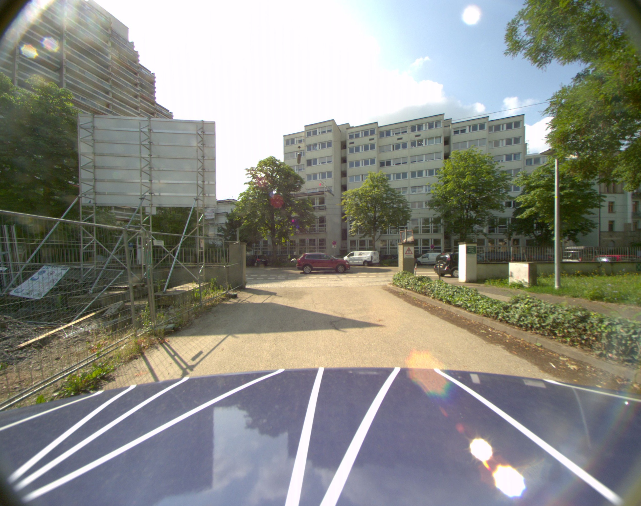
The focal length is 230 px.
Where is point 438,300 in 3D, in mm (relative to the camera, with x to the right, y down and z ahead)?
(3058, 1189, 5907)

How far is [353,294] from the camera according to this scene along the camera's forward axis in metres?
9.58

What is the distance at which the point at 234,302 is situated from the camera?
7404mm

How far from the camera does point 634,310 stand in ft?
18.2

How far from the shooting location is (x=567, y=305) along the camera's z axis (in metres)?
6.56

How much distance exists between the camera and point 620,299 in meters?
5.55

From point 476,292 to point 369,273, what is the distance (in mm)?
11173

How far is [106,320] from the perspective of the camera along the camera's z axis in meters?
5.52

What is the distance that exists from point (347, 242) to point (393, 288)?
3226 cm

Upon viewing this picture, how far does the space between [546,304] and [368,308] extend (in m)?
5.28

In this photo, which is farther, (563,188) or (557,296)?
(563,188)

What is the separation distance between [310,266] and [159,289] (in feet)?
35.3

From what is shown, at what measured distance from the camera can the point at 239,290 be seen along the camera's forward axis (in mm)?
9307

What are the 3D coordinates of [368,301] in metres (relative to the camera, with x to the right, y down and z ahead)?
(1.66, 1.62, 7.93)

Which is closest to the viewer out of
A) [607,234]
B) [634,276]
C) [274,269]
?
[634,276]

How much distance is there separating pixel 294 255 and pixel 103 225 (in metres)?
33.6

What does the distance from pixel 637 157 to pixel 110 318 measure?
11343 mm

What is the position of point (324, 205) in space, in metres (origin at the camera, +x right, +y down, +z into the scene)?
(0.48, -8.10, 36.53)

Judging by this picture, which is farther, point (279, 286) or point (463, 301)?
point (279, 286)

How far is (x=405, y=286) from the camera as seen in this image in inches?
327

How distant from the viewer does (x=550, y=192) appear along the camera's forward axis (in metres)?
13.8

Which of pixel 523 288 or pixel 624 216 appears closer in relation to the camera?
pixel 523 288

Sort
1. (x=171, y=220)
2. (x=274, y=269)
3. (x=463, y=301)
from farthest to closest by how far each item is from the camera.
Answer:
1. (x=171, y=220)
2. (x=274, y=269)
3. (x=463, y=301)
